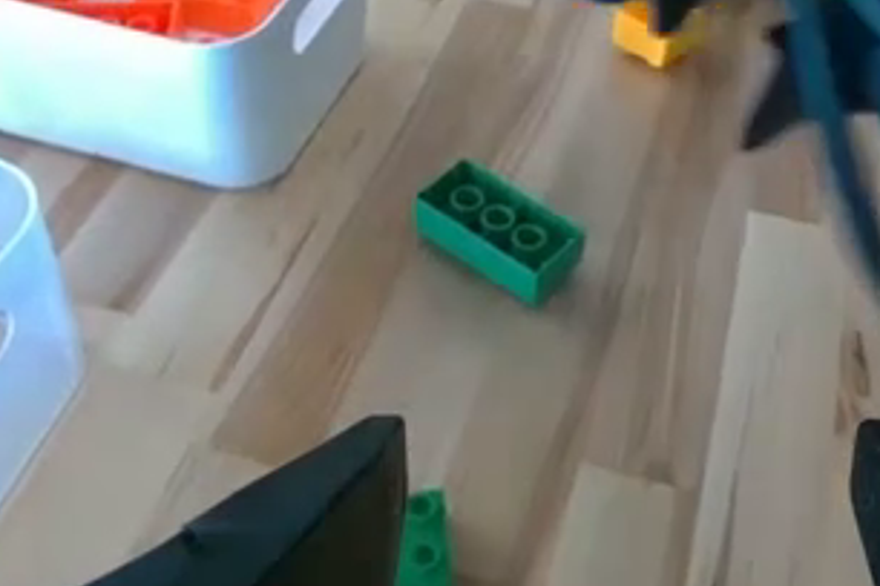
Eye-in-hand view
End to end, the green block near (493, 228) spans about 7 cm.
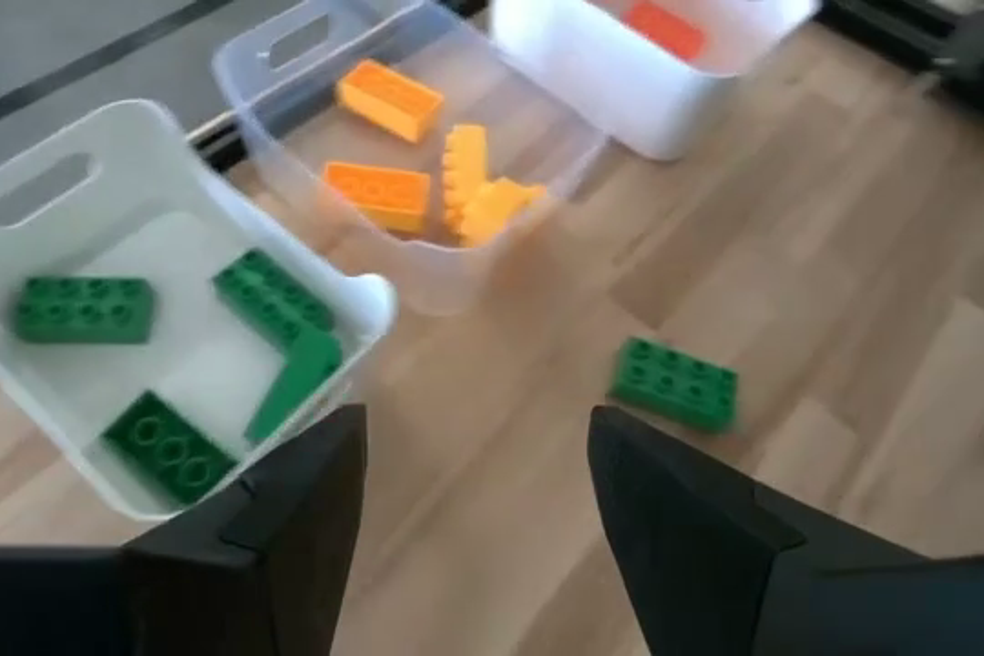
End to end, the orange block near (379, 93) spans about 7 cm.
